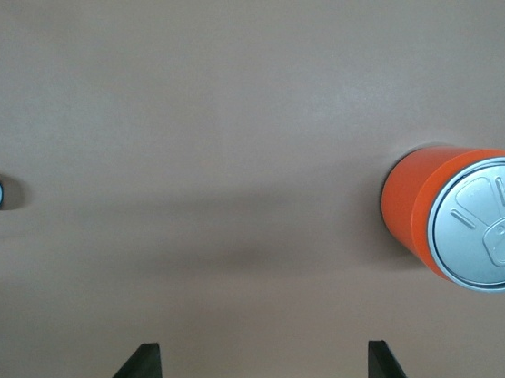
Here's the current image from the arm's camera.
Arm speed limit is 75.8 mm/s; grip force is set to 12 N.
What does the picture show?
An orange can with a silver pull-tab lid stands at the right on a plain greyish-brown surface, with two dark gripper fingers at the bottom edge and a sliver of a small blue and dark object at the left edge.

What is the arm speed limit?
75.8 mm/s

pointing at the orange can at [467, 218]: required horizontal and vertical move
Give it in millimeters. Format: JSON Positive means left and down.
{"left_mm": -224, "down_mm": -31}

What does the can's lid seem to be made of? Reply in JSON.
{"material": "metal"}

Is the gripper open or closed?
It is open.

